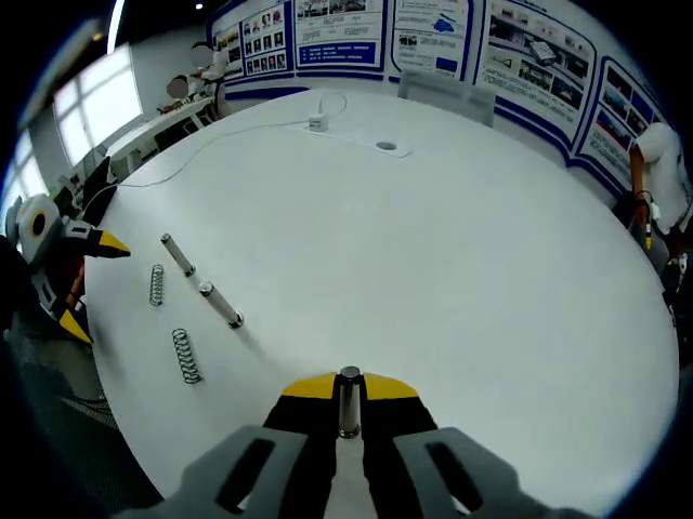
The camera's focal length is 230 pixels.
In terms of depth, which comes first from the camera: the point at column 504, row 335 or the point at column 226, row 261? -> The point at column 504, row 335
Of the two, the point at column 260, row 294 and the point at column 351, row 441, which one is farther back? -> The point at column 260, row 294
Need the farther of the point at column 351, row 262 and the point at column 497, row 388 from the camera. -> The point at column 351, row 262
Please give distance of the point at column 497, row 388 from the point at column 226, row 261. Give it in millimetres. -> About 297 millimeters
